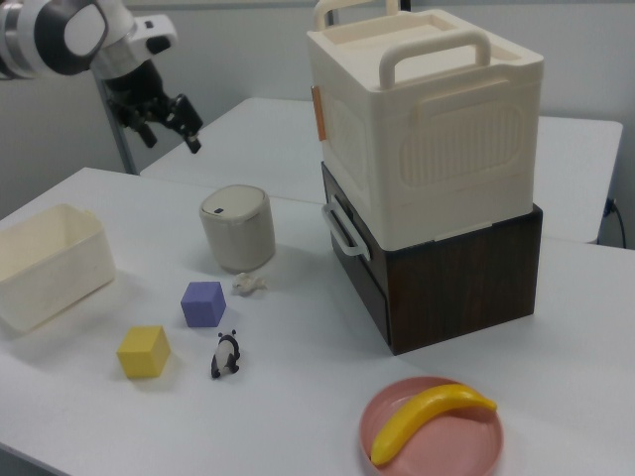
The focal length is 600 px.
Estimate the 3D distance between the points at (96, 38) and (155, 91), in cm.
14.5
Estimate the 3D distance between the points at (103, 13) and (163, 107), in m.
0.163
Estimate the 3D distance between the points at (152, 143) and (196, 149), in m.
0.098
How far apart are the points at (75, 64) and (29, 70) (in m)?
0.056
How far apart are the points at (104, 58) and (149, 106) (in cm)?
11.2
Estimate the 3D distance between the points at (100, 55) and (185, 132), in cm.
16.8
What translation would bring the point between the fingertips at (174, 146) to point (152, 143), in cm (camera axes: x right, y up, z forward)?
-4.0, 0.7, 1.5
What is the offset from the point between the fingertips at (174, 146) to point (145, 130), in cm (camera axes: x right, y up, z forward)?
-4.6, 2.5, -0.4
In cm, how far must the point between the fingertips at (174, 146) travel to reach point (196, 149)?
5.6
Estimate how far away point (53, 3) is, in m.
0.699
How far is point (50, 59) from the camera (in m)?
0.706
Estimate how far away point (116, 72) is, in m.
0.828
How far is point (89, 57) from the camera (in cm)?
74.3
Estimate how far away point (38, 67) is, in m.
0.717
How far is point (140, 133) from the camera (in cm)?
97.7
